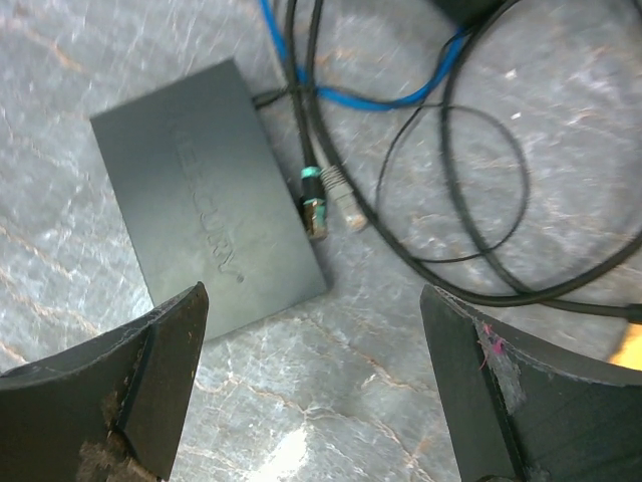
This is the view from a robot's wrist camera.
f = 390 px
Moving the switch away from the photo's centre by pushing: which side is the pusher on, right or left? right
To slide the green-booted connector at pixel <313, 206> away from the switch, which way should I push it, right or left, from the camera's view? right
